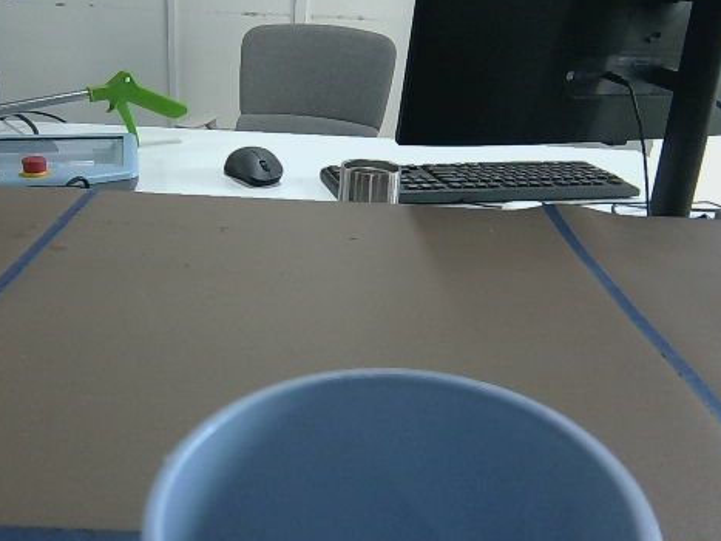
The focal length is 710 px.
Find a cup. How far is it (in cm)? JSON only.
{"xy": [354, 496], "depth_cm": 16.0}
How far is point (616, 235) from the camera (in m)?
0.58
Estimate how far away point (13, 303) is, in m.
0.42
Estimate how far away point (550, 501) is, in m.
0.15
